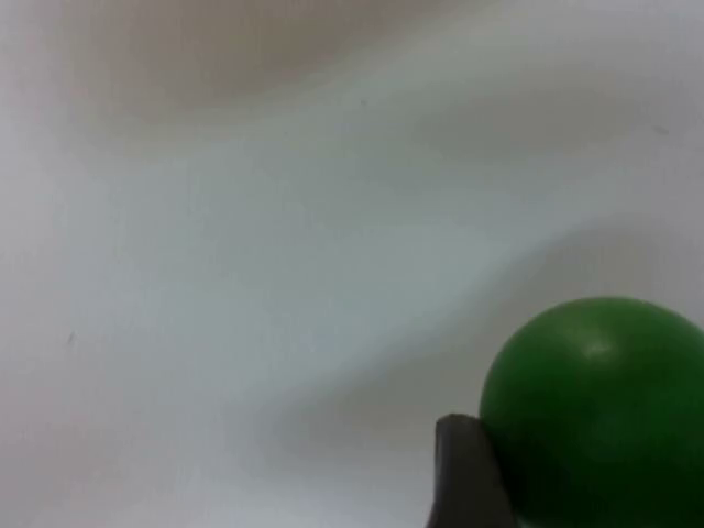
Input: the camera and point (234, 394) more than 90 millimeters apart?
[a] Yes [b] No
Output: a
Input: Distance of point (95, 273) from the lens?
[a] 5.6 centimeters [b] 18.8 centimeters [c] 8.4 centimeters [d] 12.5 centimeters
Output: b
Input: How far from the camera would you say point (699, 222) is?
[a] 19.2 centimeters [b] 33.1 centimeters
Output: a
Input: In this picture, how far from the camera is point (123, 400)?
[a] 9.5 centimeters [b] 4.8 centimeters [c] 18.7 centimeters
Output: c
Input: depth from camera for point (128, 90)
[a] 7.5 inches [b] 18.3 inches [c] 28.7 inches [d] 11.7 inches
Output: a
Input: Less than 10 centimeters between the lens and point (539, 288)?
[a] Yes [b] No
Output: b
